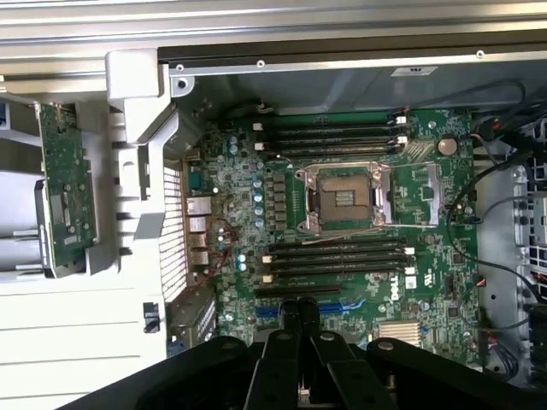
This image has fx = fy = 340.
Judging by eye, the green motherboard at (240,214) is 36 cm from the camera.
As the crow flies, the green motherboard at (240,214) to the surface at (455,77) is 23 cm.
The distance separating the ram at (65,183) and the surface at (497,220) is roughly 45 cm.
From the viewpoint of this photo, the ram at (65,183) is 32 cm away.
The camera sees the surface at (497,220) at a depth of 36 cm.
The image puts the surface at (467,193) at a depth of 36 cm.
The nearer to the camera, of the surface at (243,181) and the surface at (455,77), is the surface at (455,77).
